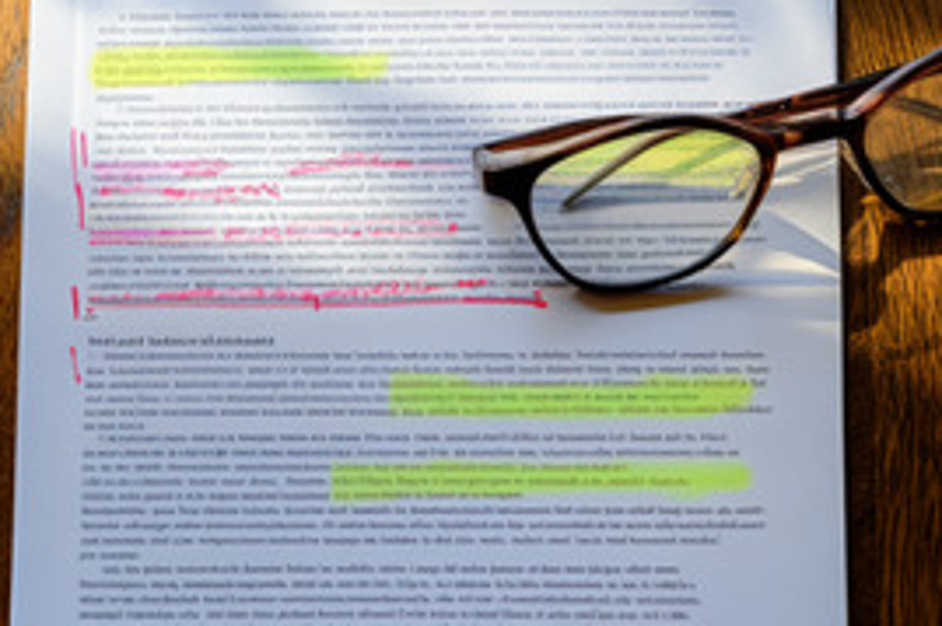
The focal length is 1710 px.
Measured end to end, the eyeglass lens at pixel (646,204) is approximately 5.8 cm.
